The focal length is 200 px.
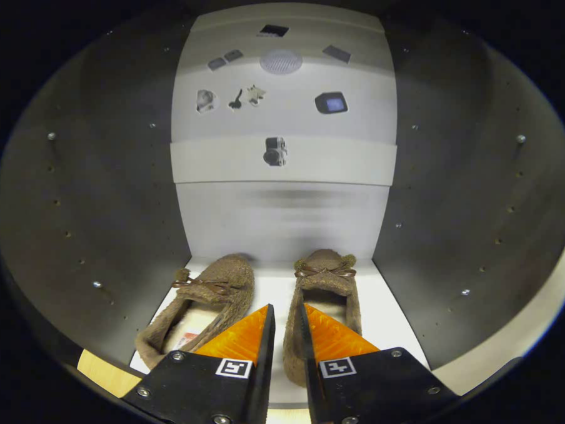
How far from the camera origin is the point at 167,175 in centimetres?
26.6

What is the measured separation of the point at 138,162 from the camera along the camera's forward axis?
0.195m

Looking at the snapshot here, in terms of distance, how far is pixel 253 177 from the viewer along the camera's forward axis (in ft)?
0.926

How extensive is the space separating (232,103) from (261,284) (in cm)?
30.2

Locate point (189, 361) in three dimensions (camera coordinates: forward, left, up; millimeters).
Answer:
(53, 38, -67)

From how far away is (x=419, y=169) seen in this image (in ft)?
0.674

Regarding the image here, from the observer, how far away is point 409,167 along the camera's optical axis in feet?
0.746

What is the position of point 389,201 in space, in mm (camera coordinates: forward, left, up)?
(284, -163, 20)

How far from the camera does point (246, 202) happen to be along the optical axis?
0.296 metres

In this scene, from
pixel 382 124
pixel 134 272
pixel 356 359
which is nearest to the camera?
pixel 356 359

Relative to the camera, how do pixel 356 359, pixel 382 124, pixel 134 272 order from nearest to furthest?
pixel 356 359, pixel 134 272, pixel 382 124

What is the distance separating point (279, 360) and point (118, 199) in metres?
0.250

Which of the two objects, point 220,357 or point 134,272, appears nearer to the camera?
point 220,357

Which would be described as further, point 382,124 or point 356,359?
point 382,124

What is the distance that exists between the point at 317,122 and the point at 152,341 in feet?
1.135

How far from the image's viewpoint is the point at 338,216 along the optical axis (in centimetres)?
30.0

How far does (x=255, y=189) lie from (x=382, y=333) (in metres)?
0.274

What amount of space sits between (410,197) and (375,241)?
12.3 cm

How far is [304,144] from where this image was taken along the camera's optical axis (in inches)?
10.41

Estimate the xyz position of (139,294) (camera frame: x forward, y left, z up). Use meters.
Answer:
(0.179, 0.170, -0.109)

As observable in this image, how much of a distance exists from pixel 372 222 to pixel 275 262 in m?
0.178

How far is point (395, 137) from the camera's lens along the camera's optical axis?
0.251m
